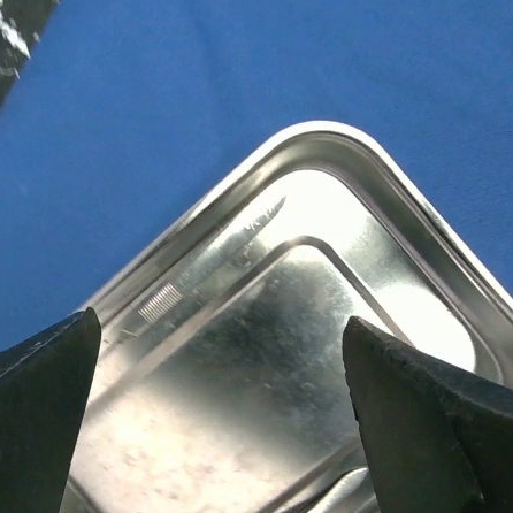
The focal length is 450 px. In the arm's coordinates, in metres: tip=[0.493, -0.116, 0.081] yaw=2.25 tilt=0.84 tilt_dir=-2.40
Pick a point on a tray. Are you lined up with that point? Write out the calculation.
Tray: pixel (217, 437)
Spot straight below the gripper: (231, 307)
Gap right in the image ~ -0.006 m
Gap up in the image ~ -0.062 m
Image right, in the arm's axes = (cos(yaw), sin(yaw)) = (cos(2.25), sin(2.25)) = (-0.628, 0.778)
Image up, in the arm's axes = (-sin(yaw), cos(yaw)) = (-0.778, -0.628)
Move = gap right * image right + gap up * image up = -0.006 * (-0.628, 0.778) + (-0.062) * (-0.778, -0.628) = (0.052, 0.034) m
Goal = tip + move = (0.493, -0.116) + (0.052, 0.034) = (0.545, -0.082) m
Distance to move = sqrt(0.052**2 + 0.034**2) = 0.062 m
Lined up (within 0.02 m)? 0.062 >= 0.02, so no
